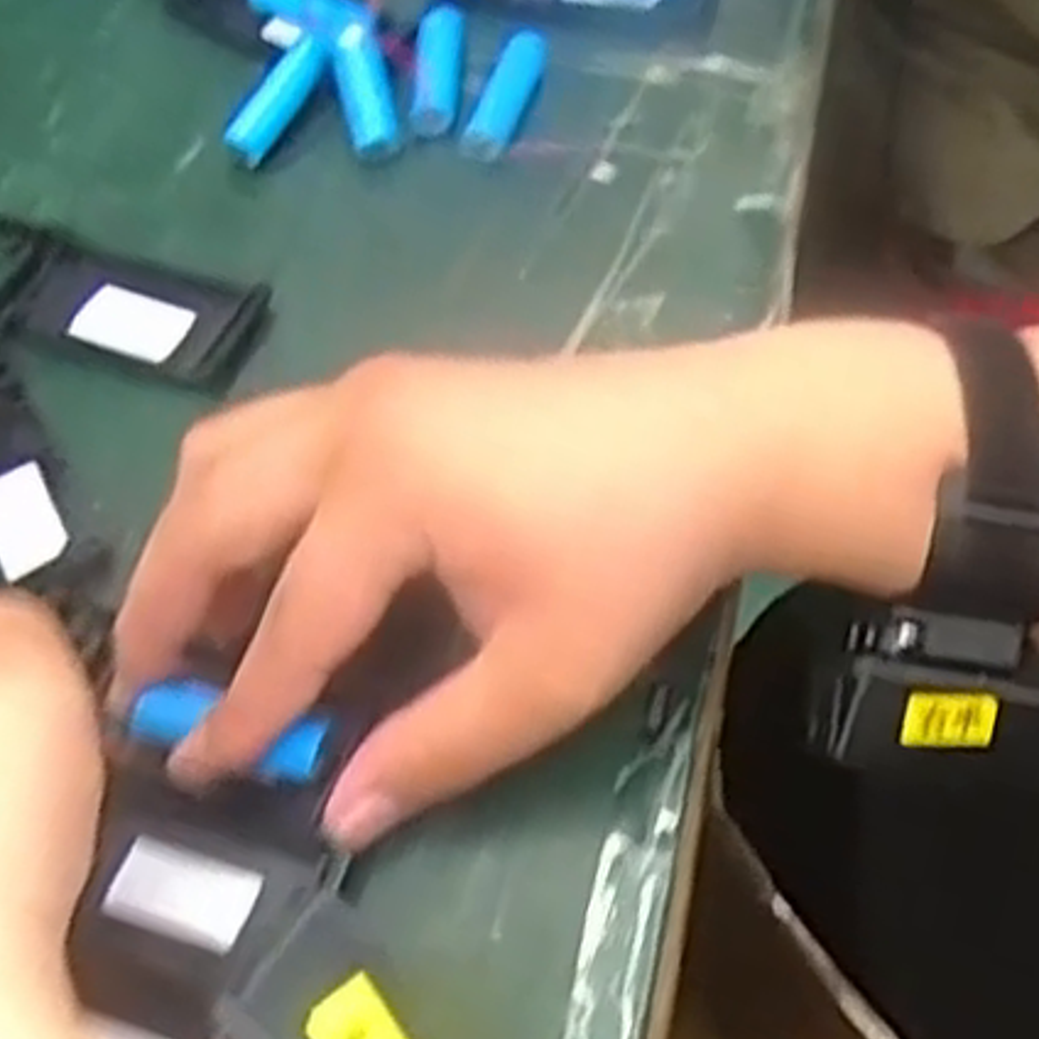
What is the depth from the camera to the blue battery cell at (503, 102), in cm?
50.8
